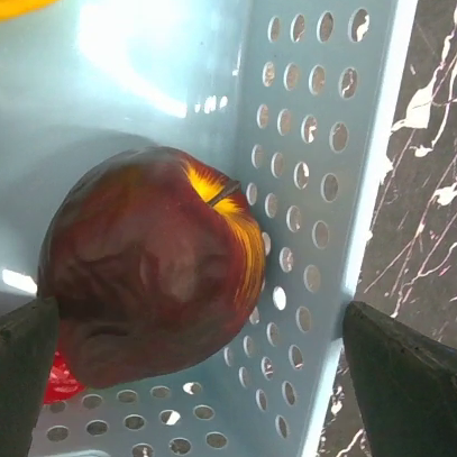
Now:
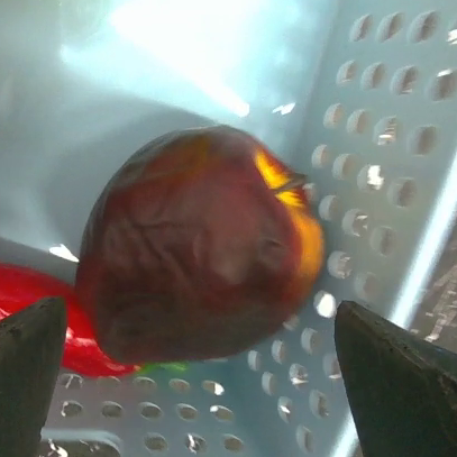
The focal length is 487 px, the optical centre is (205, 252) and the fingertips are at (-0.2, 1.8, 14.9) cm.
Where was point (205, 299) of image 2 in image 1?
[160, 320]
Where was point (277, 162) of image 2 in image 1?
[212, 171]
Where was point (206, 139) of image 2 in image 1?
[135, 169]
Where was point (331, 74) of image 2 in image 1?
[256, 75]
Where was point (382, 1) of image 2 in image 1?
[288, 1]
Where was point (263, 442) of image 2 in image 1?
[245, 435]
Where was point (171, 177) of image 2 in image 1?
[107, 213]
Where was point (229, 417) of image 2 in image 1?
[211, 415]
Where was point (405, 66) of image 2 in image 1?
[314, 66]
